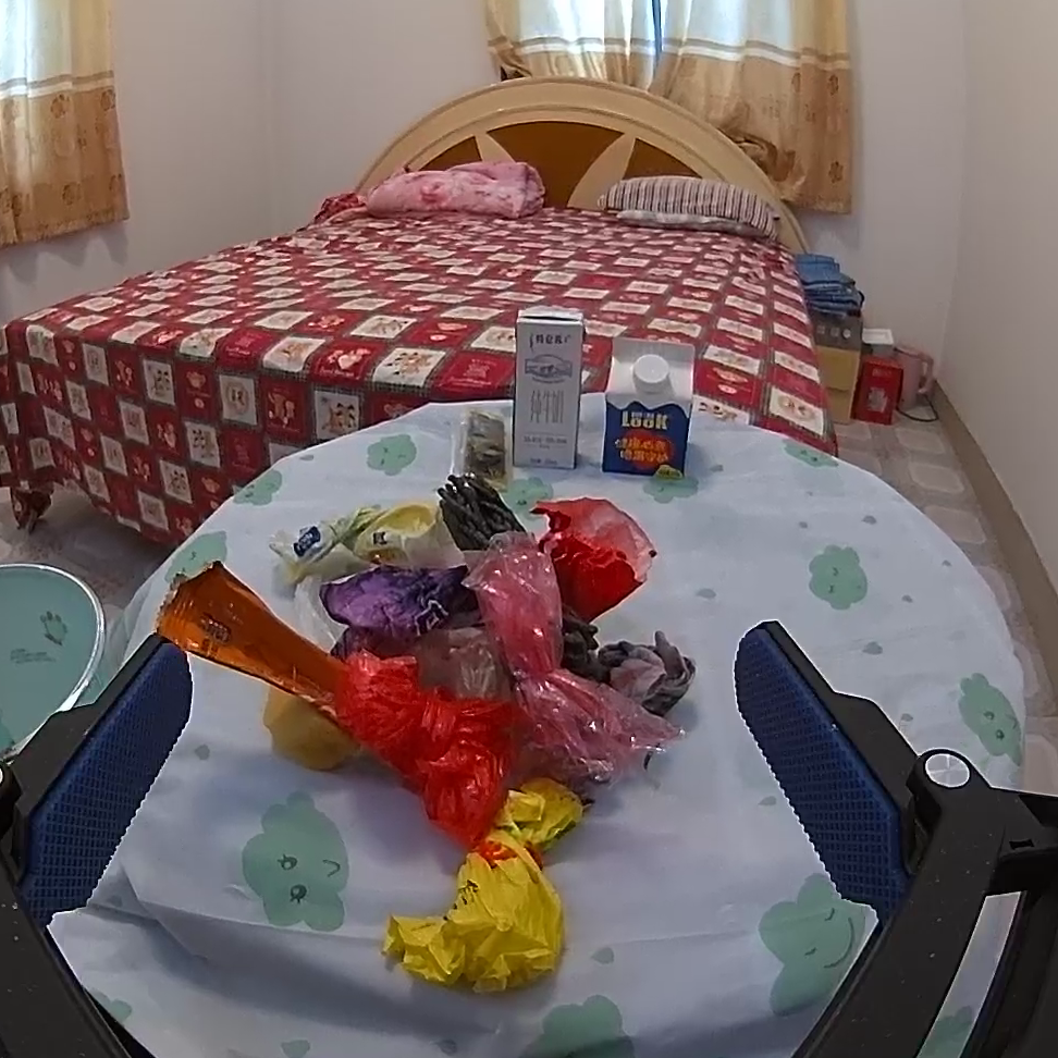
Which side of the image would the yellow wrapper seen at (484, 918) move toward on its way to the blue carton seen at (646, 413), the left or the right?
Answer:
Right
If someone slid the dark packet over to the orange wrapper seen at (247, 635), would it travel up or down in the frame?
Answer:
Down
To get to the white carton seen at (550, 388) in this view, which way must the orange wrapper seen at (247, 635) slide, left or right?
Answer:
Right
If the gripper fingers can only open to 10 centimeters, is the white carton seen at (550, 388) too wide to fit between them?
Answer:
No
